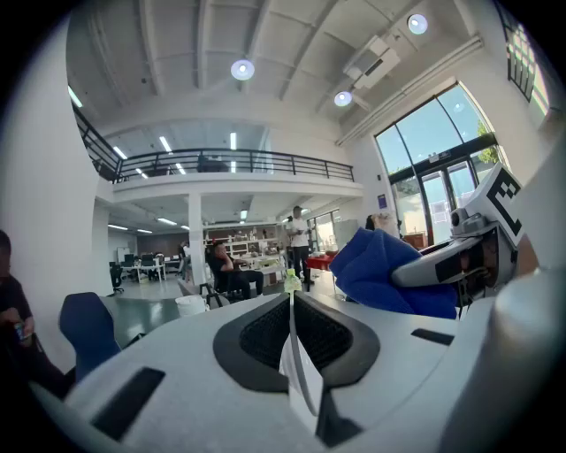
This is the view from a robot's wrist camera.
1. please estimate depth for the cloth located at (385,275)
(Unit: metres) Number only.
0.12
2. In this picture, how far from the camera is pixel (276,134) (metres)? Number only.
4.00
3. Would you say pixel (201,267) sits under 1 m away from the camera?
No.
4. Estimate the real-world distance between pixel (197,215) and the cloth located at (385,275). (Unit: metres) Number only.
3.31
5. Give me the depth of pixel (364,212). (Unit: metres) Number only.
4.61
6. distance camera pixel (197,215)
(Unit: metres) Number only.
2.64
